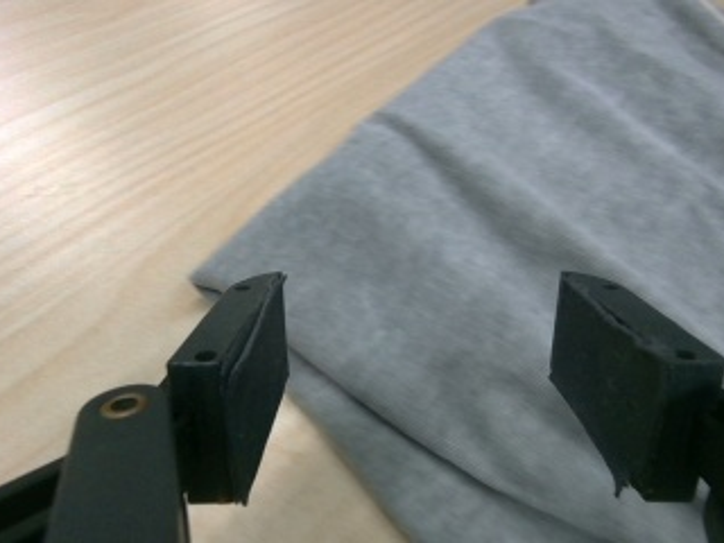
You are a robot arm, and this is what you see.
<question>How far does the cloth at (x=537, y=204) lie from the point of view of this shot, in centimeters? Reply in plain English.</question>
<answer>From where the picture was taken, the cloth at (x=537, y=204) is about 17.1 centimeters away.</answer>
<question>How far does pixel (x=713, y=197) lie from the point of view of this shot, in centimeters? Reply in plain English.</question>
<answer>From where the picture was taken, pixel (x=713, y=197) is about 18.5 centimeters away.</answer>
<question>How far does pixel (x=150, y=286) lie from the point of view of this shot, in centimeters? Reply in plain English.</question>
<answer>From where the picture was taken, pixel (x=150, y=286) is about 16.8 centimeters away.</answer>
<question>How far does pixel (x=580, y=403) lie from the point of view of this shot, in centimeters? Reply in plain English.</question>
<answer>From where the picture was taken, pixel (x=580, y=403) is about 8.4 centimeters away.</answer>
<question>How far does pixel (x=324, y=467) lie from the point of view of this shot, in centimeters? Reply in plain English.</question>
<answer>From where the picture was taken, pixel (x=324, y=467) is about 13.7 centimeters away.</answer>
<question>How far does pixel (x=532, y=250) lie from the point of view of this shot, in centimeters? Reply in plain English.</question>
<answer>From where the picture was taken, pixel (x=532, y=250) is about 16.6 centimeters away.</answer>
